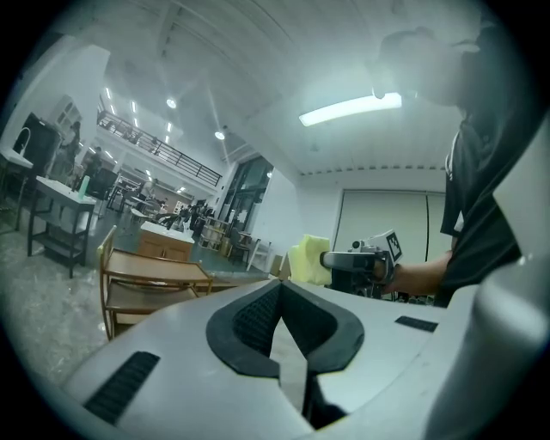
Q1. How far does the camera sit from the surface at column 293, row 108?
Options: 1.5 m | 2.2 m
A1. 1.5 m

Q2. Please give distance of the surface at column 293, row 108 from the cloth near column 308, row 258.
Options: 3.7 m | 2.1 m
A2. 2.1 m

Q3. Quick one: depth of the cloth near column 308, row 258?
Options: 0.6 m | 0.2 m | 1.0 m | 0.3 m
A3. 0.2 m

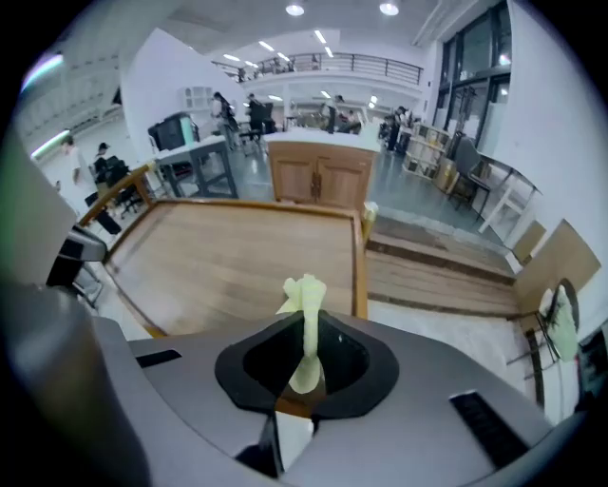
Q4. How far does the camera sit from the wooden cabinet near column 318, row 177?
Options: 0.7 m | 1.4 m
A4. 0.7 m

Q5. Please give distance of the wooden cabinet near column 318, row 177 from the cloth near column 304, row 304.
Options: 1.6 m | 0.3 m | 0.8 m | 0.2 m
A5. 0.8 m

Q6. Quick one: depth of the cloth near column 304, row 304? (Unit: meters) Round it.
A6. 0.1 m.

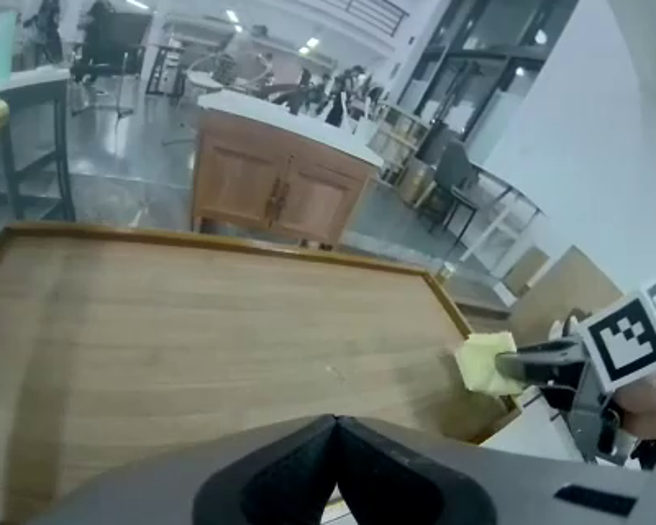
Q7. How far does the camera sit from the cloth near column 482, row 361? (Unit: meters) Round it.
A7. 0.3 m.

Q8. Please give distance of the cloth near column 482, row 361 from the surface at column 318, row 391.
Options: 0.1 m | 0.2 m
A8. 0.2 m

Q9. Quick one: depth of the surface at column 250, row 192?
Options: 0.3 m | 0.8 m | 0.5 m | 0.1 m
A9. 0.8 m

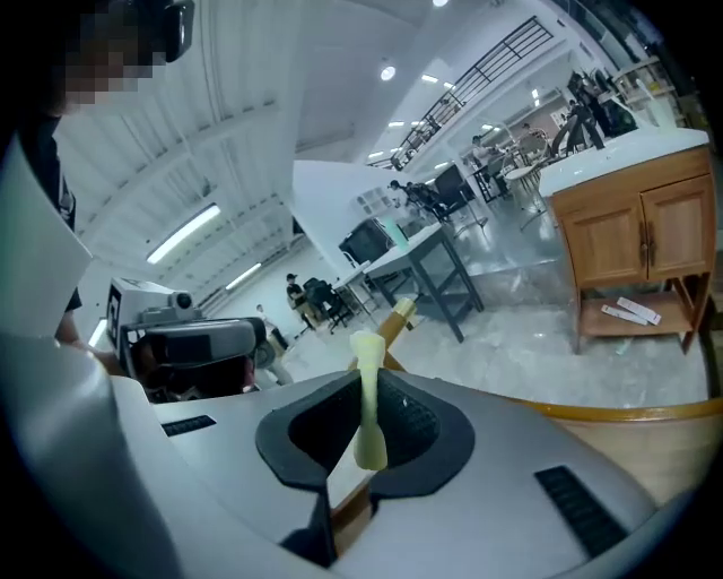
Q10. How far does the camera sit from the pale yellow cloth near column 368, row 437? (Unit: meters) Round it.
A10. 0.1 m.

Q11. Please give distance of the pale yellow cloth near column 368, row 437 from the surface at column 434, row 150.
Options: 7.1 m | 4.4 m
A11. 7.1 m

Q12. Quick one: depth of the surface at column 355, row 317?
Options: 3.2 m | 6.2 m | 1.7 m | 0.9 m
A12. 3.2 m

